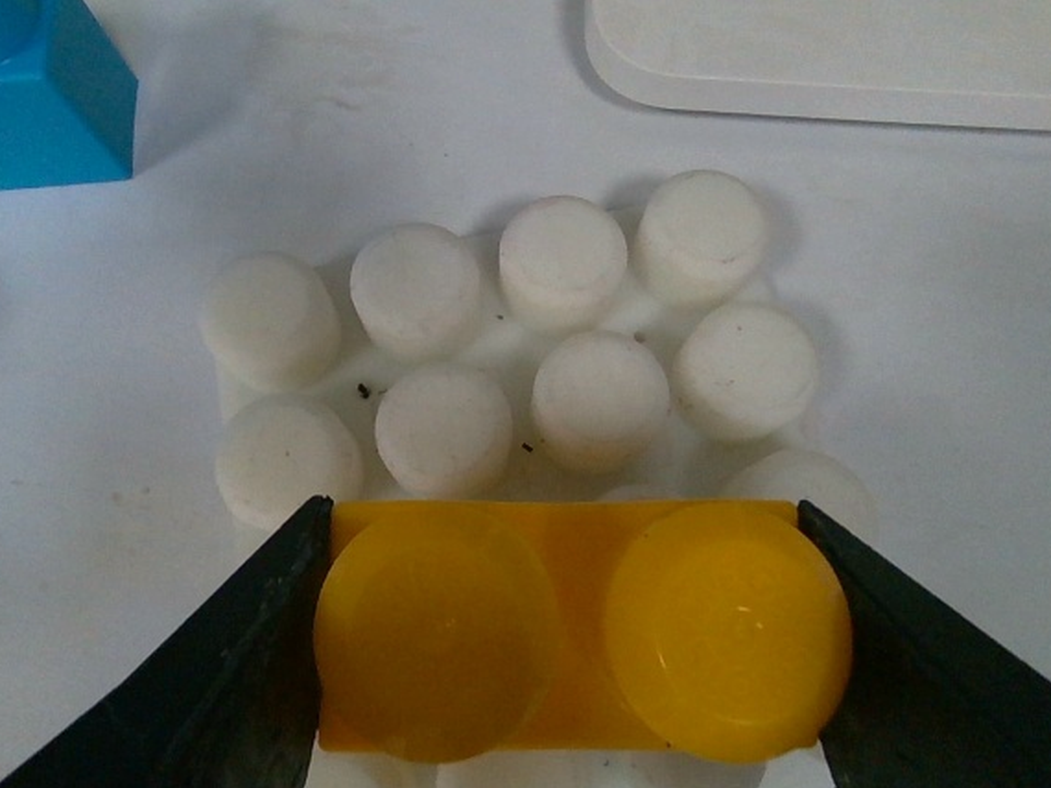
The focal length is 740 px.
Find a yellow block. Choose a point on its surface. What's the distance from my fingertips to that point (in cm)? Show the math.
Where the fingertips would meet: at (561, 526), depth ≈ 10.2 cm
Yellow block: at (482, 626), depth ≈ 7.4 cm
Forward = object depth - fingertip depth = 7.4 - 10.2 = -2.8 cm
Right of the fingertips ≈ -1.1 cm
Down from the fingertips ≈ 0.5 cm
Distance = sqrt(forward^2 + right^2 + down^2) = sqrt((-2.8)^2 + (-1.1)^2 + 0.5^2) = 3.0 cm
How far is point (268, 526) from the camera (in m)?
0.14
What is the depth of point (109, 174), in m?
0.18
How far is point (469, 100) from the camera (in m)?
0.19
